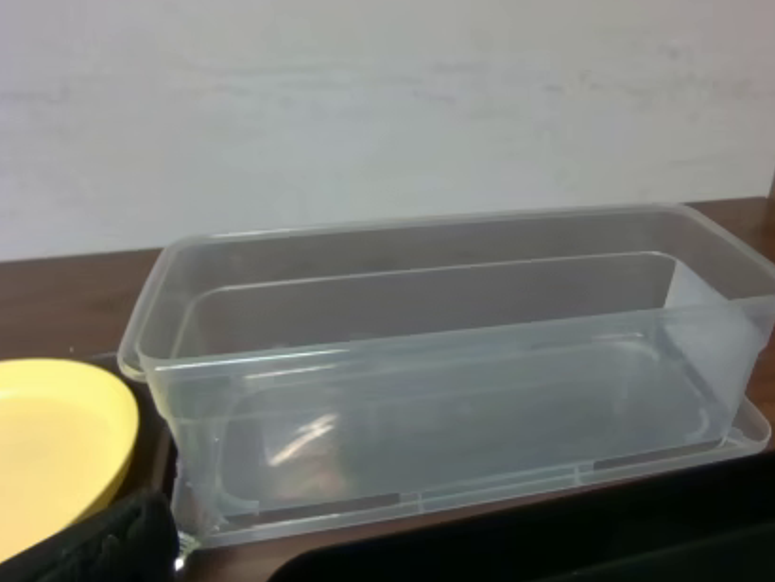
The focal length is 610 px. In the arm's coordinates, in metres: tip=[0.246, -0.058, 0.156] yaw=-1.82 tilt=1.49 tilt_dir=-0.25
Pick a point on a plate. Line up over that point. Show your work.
Plate: at (2, 435)
Where the gripper would land: below the image
Offset right in the image: about -0.261 m
Offset up in the image: about 0.196 m
Image right, in the arm's axes = (cos(yaw), sin(yaw)) = (cos(-1.82), sin(-1.82)) = (-0.247, -0.969)
Image up, in the arm's axes = (-sin(yaw), cos(yaw)) = (0.969, -0.247)
Move = offset right * image right + offset up * image up = -0.261 * (-0.247, -0.969) + 0.196 * (0.969, -0.247) = (0.254, 0.204) m
Goal = tip + move = (0.246, -0.058) + (0.254, 0.204) = (0.500, 0.146) m
Distance to move = sqrt(0.254^2 + 0.204^2) = 0.326 m
Lined up before moving (within 0.02 m)? 0.326 >= 0.02, so no
